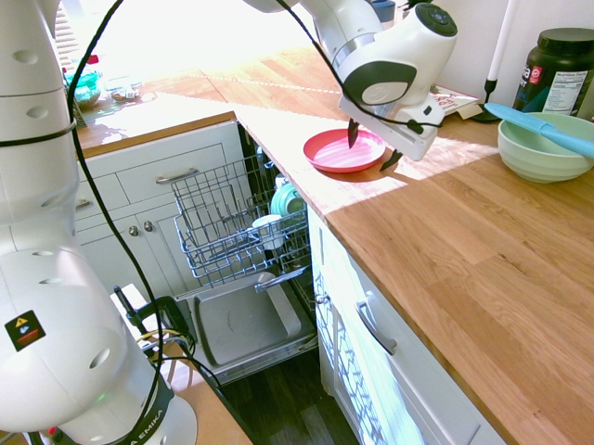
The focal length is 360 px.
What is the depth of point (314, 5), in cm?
51.8
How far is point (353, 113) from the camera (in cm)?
72.5
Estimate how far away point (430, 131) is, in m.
0.620
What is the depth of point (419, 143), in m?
0.663
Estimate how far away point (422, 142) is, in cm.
64.9
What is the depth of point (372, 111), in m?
0.691
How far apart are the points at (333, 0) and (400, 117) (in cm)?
21.3
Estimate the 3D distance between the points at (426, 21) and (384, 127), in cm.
22.3
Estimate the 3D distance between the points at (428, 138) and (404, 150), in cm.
6.5
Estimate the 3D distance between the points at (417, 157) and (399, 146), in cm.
3.9
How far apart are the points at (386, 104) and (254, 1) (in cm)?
31.7
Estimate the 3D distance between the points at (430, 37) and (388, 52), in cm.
5.8
